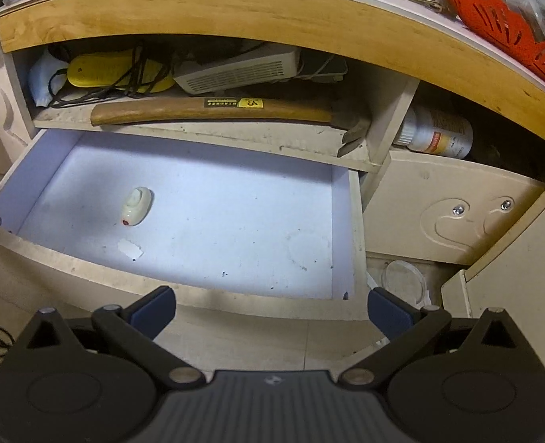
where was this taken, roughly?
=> at a workbench with drawers
what is distance of the yellow label near <250, 103> to the camera
=> 30.3 centimeters
the surface at <382, 277> further from lens than the white vented box near <237, 69>
=> yes
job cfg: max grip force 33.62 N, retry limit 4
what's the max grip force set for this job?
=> 33.62 N
what depth is the spot near <213, 208> at
=> 35.0 centimeters
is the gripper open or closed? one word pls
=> open
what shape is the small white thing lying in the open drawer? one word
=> oval
What's the depth to the white bottle near <438, 136>?
=> 29.9 centimeters
